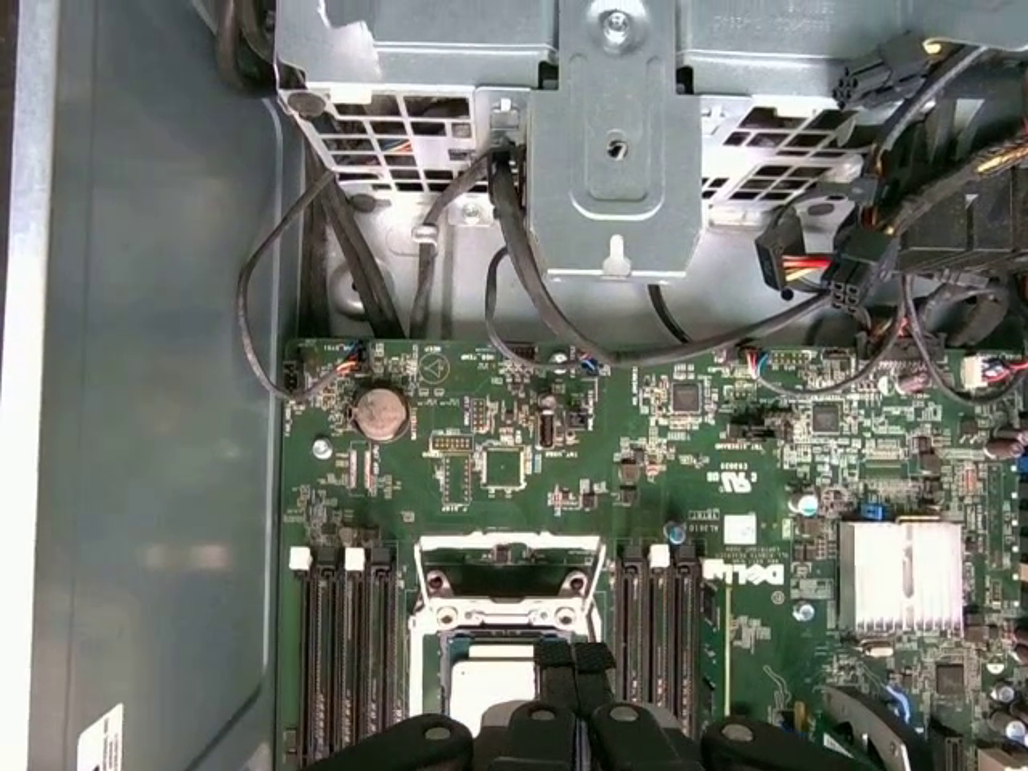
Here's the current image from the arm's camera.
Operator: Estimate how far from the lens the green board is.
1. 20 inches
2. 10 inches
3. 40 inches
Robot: 2
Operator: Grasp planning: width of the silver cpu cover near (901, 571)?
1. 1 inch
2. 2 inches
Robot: 2
